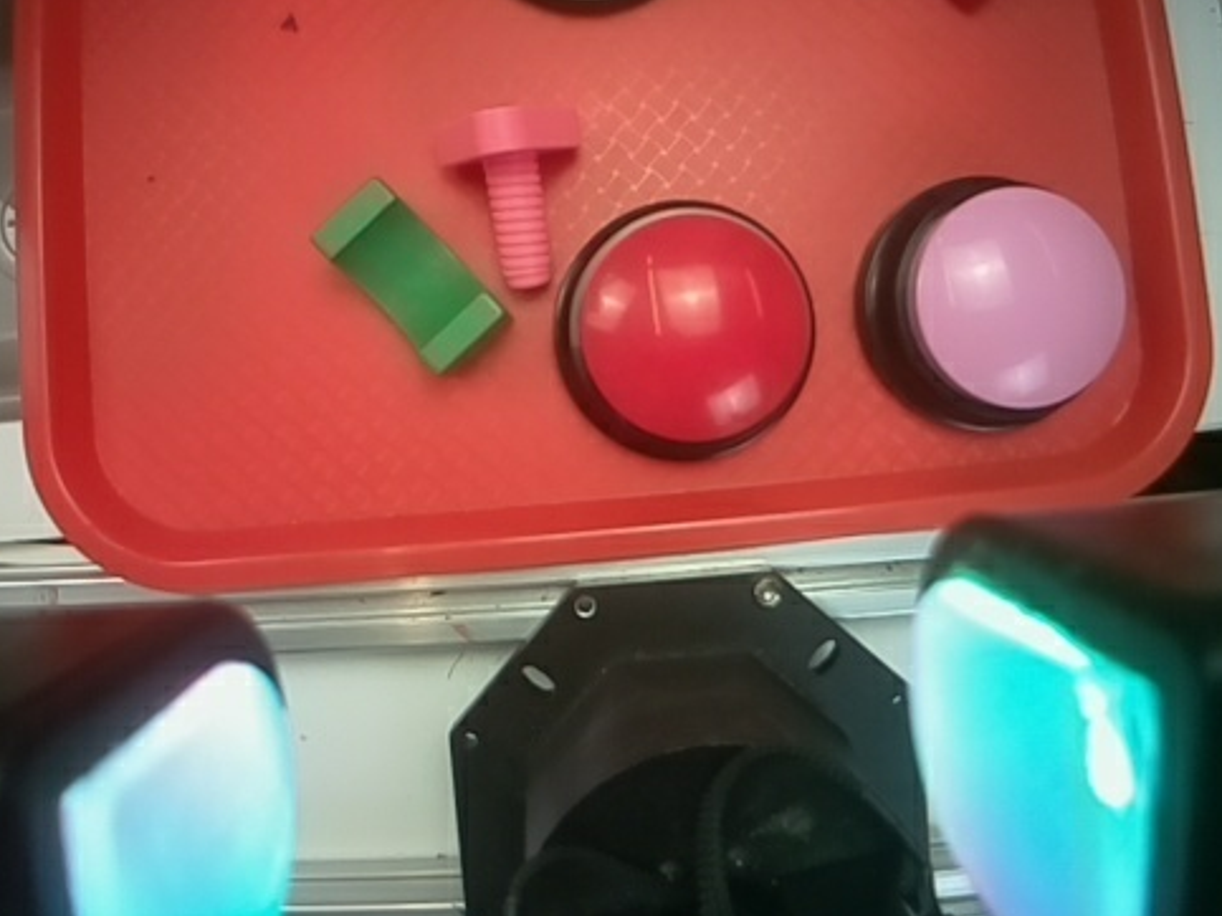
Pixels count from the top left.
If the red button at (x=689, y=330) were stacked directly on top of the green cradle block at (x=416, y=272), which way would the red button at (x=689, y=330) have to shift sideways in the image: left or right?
left
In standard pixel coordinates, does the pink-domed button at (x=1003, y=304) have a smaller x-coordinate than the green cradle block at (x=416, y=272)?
no
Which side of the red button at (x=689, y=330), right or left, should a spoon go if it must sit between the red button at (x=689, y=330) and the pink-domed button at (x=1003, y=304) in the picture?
right
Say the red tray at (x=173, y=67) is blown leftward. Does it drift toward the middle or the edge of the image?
the edge
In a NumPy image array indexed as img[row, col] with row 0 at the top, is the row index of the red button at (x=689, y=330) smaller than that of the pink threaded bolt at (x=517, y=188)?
no
